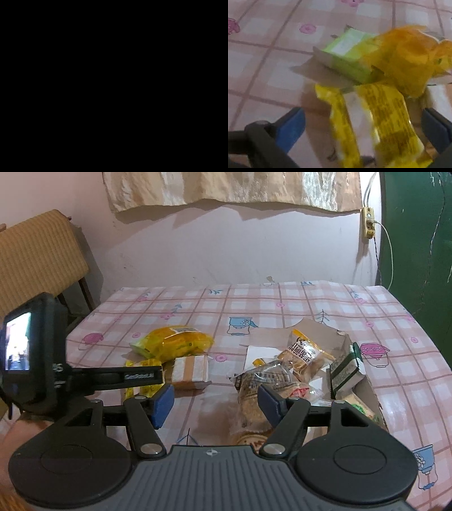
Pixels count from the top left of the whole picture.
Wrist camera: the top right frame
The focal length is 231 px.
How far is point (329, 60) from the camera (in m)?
0.20
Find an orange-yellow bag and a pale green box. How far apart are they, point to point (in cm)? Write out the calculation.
Orange-yellow bag: pixel (415, 62), depth ~ 17.7 cm
Pale green box: pixel (348, 53), depth ~ 19.4 cm
Offset across the image ~ 5.3 cm
Depth offset = 19.4 - 17.7 = 1.7 cm
Total distance = sqrt(offset across the image**2 + depth offset**2) = sqrt(5.3**2 + 1.7**2) = 5.6 cm
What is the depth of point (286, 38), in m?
0.24
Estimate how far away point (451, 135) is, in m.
0.09
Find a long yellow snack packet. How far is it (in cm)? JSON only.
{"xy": [381, 128], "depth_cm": 15.9}
